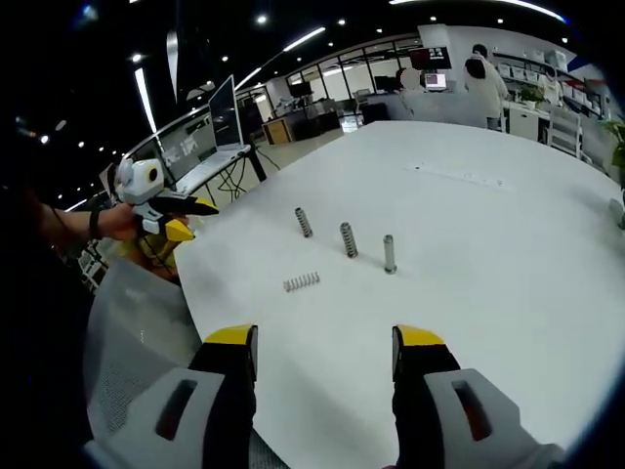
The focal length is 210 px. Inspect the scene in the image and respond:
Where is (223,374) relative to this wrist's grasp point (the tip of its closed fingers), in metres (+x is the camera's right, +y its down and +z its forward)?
(-0.041, -0.011, -0.067)

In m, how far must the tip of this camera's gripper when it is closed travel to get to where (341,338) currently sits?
0.11

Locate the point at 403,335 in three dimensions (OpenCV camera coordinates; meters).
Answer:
(0.041, 0.048, 0.088)

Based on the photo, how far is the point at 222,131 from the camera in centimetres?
63.3

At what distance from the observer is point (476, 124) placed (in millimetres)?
763

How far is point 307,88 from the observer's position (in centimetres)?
416.5

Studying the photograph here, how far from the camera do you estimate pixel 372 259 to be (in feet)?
0.97

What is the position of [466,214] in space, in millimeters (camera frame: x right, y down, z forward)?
(257, -43, 301)

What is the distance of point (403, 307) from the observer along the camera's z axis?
223 millimetres

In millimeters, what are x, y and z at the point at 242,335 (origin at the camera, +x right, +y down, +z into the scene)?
(-38, 47, 87)

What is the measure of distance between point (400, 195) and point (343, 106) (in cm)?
566.2

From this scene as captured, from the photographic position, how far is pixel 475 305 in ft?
0.61

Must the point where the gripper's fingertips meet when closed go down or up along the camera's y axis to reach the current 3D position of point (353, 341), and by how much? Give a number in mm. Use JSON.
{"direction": "down", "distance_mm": 54}

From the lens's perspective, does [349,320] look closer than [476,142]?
Yes

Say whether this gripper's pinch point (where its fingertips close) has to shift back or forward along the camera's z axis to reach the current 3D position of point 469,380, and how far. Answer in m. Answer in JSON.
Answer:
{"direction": "back", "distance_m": 0.081}

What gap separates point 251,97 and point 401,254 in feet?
21.45

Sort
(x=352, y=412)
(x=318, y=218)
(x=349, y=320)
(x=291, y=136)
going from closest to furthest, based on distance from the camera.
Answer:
(x=352, y=412), (x=349, y=320), (x=318, y=218), (x=291, y=136)

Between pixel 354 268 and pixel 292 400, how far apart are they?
0.20 meters

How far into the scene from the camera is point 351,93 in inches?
186.98

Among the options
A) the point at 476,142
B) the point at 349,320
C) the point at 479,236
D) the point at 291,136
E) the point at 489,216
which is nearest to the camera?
the point at 349,320

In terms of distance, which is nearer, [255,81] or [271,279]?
[271,279]

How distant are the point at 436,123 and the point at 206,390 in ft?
3.80

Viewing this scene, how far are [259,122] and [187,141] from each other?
7.165 feet

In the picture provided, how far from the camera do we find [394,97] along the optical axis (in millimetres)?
3451

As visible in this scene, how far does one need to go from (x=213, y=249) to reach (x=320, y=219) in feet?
0.90

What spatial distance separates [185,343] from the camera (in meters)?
0.29

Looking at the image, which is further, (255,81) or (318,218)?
(255,81)
